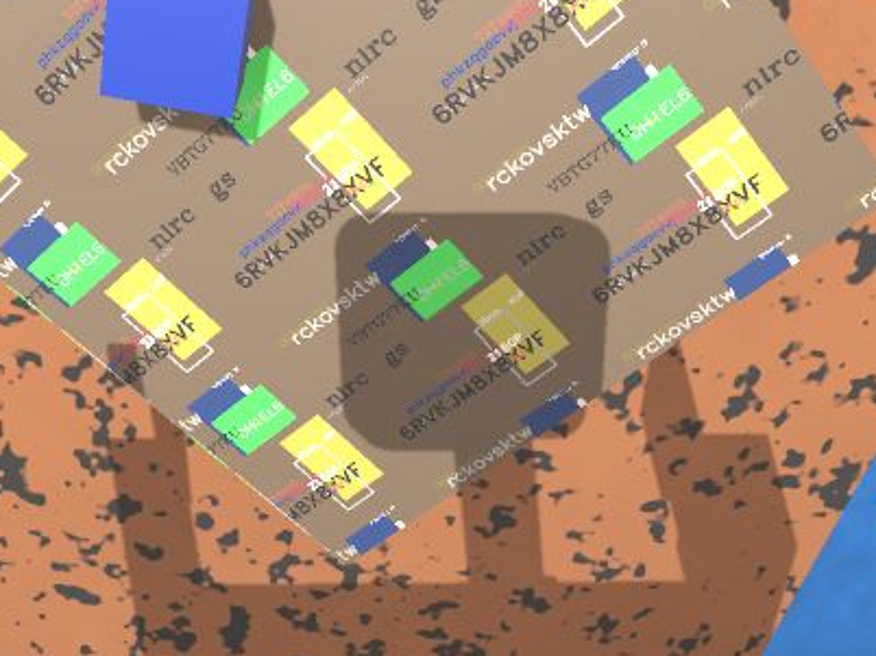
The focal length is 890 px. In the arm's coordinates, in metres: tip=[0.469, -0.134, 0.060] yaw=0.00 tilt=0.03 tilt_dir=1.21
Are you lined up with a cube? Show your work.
Cube: pixel (177, 29)
Where the gripper would land: (334, 104)
Gap right in the image ≈ -0.027 m
Gap up in the image ≈ 0.020 m
Image right, in the arm's axes = (cos(yaw), sin(yaw)) = (cos(0.00), sin(0.00)) = (1.000, 0.000)
Image up, in the arm's axes = (-sin(yaw), cos(yaw)) = (0.000, 1.000)
Move = gap right × image right + gap up × image up = -0.027 × (1.000, 0.000) + 0.020 × (0.000, 1.000) = (-0.027, 0.020) m
Target = tip + move = (0.469, -0.134) + (-0.027, 0.020) = (0.442, -0.114) m
Distance to move = √((-0.027)² + 0.020²) = 0.034 m
Lined up (within 0.02 m)? 0.034 ≥ 0.02, so no
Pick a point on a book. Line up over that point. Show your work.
Book: pixel (386, 158)
Where the gripper would land: (334, 104)
Gap right in the image ≈ 0.010 m
Gap up in the image ≈ -0.012 m
Image right, in the arm's axes = (cos(yaw), sin(yaw)) = (cos(0.00), sin(0.00)) = (1.000, 0.000)
Image up, in the arm's axes = (-sin(yaw), cos(yaw)) = (0.000, 1.000)
Move = gap right × image right + gap up × image up = 0.010 × (1.000, 0.000) + (-0.012) × (0.000, 1.000) = (0.010, -0.012) m
Target = tip + move = (0.469, -0.134) + (0.010, -0.012) = (0.479, -0.146) m
Distance to move = √(0.010² + (-0.012)²) = 0.016 m
Lined up to begin with (within 0.02 m)? 0.016 < 0.02, so yes
